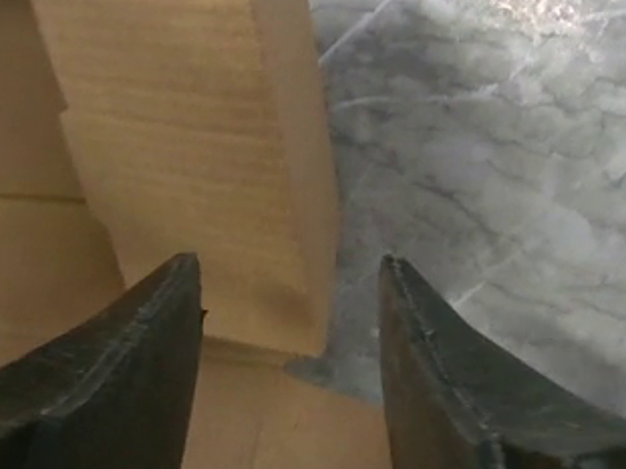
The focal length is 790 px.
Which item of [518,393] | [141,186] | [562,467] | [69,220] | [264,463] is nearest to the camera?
[562,467]

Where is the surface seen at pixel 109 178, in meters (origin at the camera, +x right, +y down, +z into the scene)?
(-0.042, -0.012, 0.165)

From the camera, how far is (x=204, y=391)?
0.196 meters

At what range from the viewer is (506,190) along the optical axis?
0.201m

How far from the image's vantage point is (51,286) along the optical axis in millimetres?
224

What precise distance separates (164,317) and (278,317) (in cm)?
5.8

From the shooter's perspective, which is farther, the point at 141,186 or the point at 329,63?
the point at 329,63

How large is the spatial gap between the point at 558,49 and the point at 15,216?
0.534 feet

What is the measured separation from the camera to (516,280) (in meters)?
0.201

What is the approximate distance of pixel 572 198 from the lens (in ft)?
0.637

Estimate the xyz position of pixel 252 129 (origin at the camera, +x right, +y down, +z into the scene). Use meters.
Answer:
(-0.011, -0.019, 0.141)

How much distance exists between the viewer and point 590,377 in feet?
0.639

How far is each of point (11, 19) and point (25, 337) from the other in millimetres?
85

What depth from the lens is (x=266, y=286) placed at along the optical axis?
0.547 feet

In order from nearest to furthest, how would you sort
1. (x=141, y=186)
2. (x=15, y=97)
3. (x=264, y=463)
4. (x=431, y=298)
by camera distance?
1. (x=431, y=298)
2. (x=141, y=186)
3. (x=264, y=463)
4. (x=15, y=97)

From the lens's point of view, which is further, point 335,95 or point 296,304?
point 335,95

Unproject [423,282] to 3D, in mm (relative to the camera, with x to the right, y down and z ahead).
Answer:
(18, 8, 129)

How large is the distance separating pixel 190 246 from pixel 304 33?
0.169 feet

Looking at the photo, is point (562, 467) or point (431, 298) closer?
point (562, 467)

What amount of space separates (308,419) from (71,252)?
0.288 feet

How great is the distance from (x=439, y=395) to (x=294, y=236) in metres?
0.074

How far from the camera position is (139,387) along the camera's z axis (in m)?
0.102

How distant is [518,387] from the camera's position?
8.7 cm
